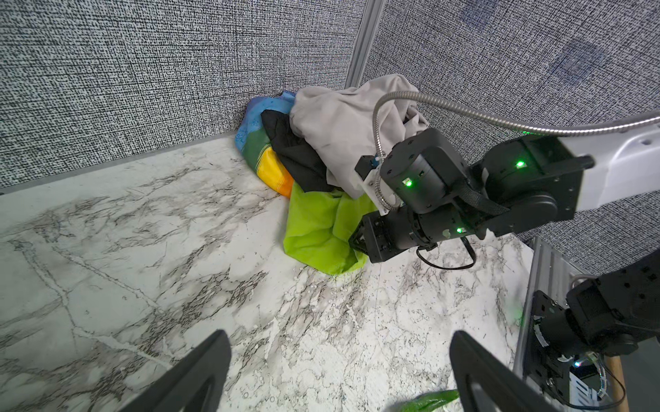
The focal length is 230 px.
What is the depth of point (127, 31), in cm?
36.2
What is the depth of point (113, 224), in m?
0.344
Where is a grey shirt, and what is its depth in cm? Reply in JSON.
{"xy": [339, 121], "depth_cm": 43.7}
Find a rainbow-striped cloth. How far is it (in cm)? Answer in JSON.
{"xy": [257, 142], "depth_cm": 47.7}
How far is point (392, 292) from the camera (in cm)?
41.0
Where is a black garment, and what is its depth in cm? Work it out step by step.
Position in the image: (292, 149)
Opposite edges: (264, 111), (324, 191)
Span in the image = sqrt((324 - 264)**2 + (191 - 111)**2) = 100 px
True span ~ 21.8 cm
Depth = focal length * true span / span in the image = 230 * 21.8 / 100 = 50.1 cm
